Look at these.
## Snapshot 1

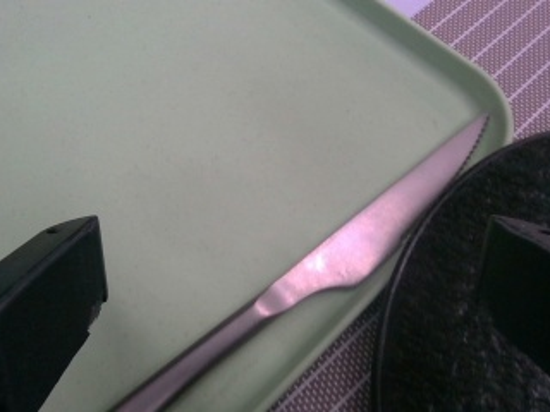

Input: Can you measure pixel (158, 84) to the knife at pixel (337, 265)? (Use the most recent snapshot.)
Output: Roughly 12 centimetres.
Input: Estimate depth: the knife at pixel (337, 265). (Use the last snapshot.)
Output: Maybe 15 centimetres.
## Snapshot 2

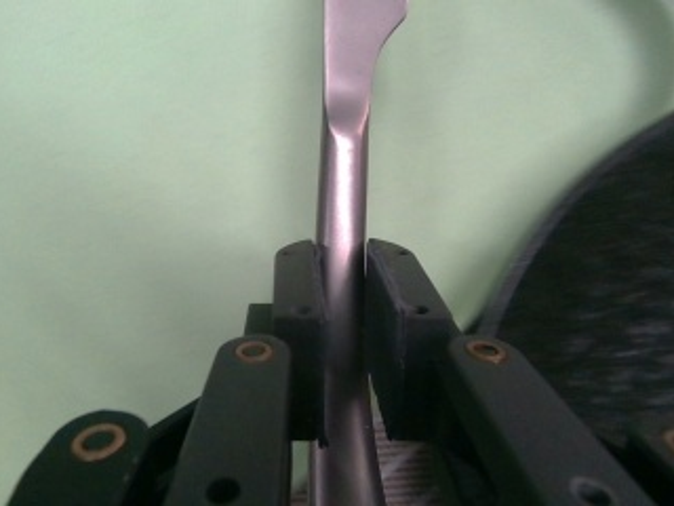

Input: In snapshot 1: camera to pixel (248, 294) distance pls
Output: Roughly 15 centimetres from the viewpoint.
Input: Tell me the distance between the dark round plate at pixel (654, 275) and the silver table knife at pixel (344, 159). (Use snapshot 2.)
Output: Straight line: 9 centimetres.
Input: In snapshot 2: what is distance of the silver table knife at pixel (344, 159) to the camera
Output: 10 centimetres, roughly.
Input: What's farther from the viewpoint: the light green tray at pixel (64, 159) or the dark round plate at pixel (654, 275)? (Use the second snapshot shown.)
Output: It's the light green tray.
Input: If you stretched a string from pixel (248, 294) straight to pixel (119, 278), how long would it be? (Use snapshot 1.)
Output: My estimate is 5 centimetres.
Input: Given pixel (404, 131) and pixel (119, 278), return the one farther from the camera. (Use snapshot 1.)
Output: Pixel (404, 131).
